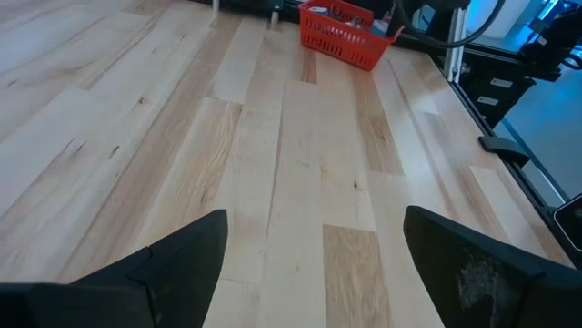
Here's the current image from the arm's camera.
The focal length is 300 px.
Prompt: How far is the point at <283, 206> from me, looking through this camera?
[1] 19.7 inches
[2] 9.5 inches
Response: [2]

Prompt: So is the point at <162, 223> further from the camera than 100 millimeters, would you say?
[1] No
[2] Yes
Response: [2]

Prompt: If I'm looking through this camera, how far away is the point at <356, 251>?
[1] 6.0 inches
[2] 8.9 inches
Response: [2]

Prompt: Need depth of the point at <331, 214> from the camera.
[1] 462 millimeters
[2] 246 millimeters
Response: [2]

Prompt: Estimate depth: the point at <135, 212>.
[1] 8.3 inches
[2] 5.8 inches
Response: [1]

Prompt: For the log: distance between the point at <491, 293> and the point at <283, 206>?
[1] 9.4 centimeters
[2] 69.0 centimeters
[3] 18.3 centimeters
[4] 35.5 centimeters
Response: [3]

